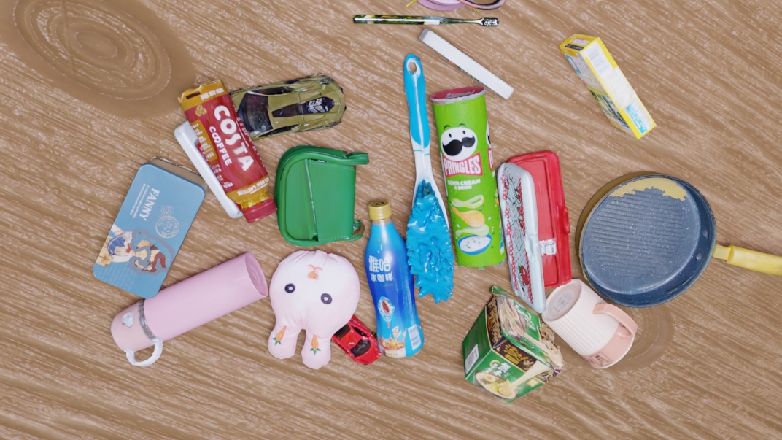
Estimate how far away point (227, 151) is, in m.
0.79
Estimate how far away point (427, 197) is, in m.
0.84
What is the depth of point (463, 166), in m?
0.84
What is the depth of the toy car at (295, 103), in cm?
84.4
